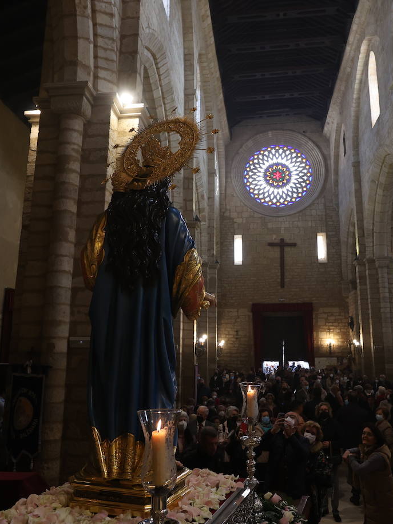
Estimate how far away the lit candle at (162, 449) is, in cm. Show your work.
Edges: (159, 419), (162, 486)
Physical span ≈ 22.0 cm
Span in pixels = √((162 − 159)² + (486 − 419)²) = 67 px
Focal length ≈ 480 px
Depth = focal length × physical span ÷ span in pixels = 480 × 22.0 ÷ 67 = 157.6 cm
